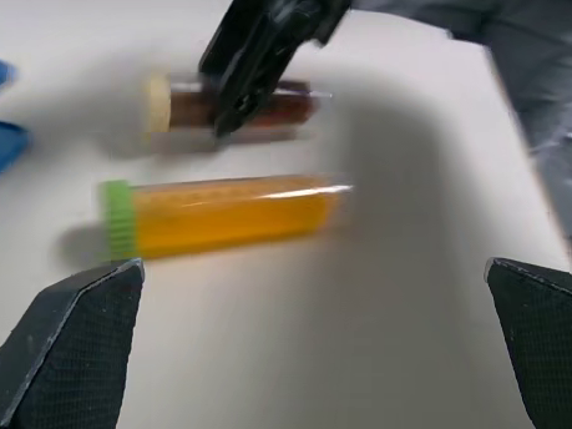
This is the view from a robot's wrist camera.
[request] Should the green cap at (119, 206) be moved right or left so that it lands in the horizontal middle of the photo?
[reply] Right
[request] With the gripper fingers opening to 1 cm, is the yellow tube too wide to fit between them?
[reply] Yep
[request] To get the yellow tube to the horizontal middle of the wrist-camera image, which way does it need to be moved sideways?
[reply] Right
